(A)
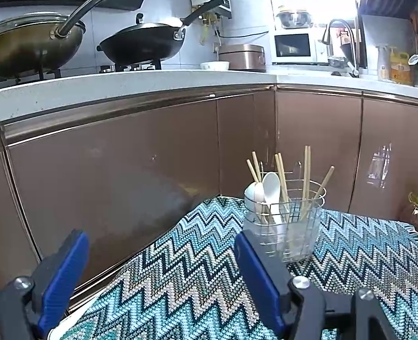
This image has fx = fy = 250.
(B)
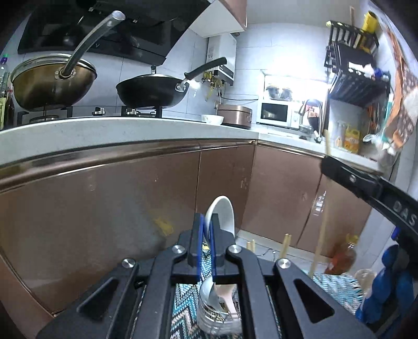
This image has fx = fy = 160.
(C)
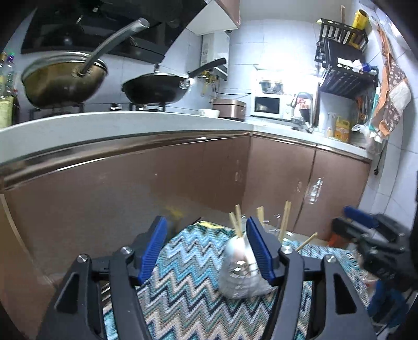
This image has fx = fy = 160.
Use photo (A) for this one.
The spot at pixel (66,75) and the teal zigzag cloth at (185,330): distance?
97.0 centimetres
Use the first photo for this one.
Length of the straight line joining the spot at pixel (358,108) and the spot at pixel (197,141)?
84.3 centimetres
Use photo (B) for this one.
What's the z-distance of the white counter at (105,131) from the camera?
21.9 centimetres
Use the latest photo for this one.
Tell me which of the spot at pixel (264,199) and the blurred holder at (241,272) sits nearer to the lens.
the blurred holder at (241,272)
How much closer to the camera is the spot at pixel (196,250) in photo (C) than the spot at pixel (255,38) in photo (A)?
122.5 centimetres
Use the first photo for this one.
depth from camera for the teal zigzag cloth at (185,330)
28.8 centimetres
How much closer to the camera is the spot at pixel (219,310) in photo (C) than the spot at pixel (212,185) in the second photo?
36.8 centimetres
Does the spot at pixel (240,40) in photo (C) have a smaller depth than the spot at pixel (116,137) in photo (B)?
nope
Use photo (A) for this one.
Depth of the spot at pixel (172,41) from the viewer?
75.0 centimetres
